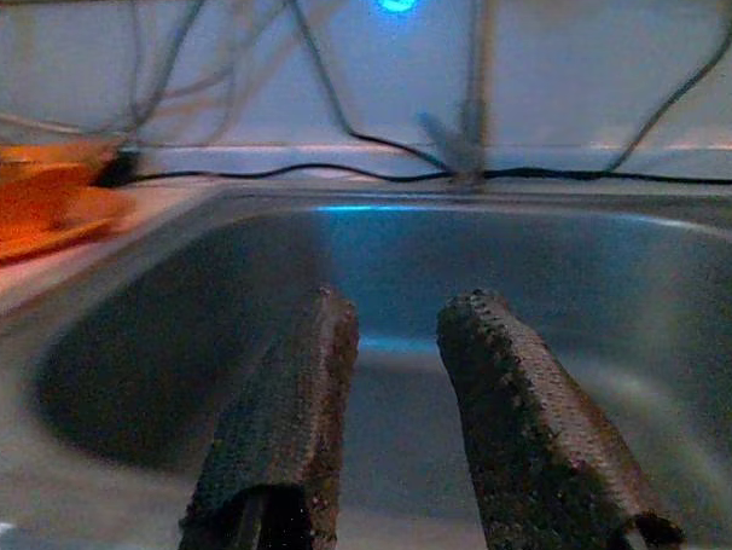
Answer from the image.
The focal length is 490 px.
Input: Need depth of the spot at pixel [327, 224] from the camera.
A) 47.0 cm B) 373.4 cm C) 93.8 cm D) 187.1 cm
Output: A) 47.0 cm
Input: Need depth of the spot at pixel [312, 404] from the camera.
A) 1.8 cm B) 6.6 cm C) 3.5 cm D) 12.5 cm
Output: B) 6.6 cm
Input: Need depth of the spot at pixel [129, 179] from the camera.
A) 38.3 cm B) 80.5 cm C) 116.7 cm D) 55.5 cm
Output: D) 55.5 cm
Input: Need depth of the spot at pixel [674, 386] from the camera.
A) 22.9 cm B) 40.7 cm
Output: B) 40.7 cm
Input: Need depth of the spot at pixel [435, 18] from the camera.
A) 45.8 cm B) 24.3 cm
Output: A) 45.8 cm
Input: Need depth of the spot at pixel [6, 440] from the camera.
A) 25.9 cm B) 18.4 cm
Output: B) 18.4 cm
